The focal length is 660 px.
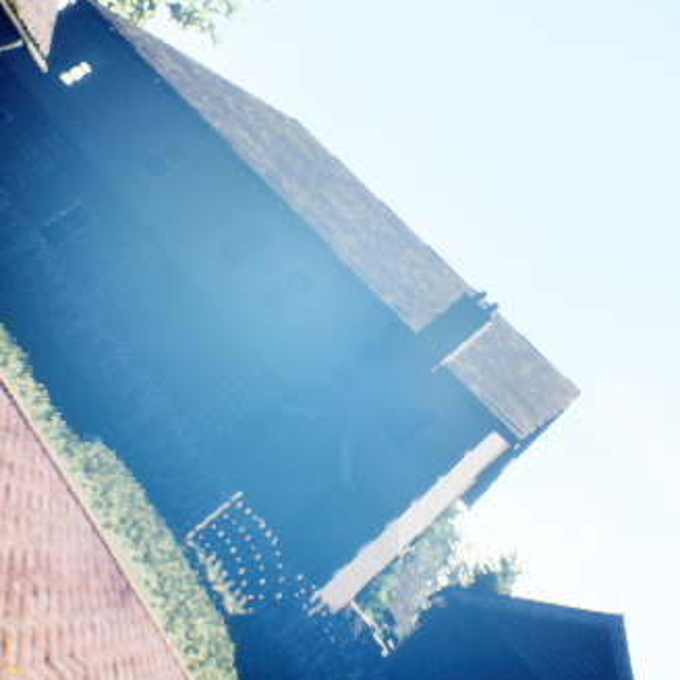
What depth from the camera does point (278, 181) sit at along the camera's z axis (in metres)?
20.5

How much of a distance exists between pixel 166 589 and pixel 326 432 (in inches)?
267

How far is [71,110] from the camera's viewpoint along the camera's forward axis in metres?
21.7

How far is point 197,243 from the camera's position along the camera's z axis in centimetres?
1949

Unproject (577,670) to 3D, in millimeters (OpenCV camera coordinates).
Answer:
(5321, 7341, 14539)

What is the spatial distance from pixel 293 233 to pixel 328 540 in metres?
8.62

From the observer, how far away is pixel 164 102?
21.6 meters

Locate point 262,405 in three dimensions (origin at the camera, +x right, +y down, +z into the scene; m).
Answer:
(-1.95, 1.65, 17.48)

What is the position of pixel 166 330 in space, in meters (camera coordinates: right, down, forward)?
(-4.63, -0.29, 18.51)

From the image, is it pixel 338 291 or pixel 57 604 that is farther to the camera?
pixel 338 291

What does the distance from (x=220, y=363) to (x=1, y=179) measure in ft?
30.6

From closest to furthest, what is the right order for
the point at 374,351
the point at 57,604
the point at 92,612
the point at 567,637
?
the point at 57,604 < the point at 92,612 < the point at 567,637 < the point at 374,351

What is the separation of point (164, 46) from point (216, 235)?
937 cm

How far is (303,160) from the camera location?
934 inches

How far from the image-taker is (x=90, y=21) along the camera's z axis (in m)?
23.1

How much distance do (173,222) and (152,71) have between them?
5.53 meters

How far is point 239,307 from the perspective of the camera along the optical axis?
61.0ft

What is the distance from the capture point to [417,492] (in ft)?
53.1

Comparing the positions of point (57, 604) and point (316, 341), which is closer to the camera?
point (57, 604)

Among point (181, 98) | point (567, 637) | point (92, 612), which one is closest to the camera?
point (92, 612)

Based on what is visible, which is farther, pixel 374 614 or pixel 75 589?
pixel 374 614

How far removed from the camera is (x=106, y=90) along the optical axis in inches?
863

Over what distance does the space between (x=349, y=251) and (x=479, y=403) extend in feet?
19.8
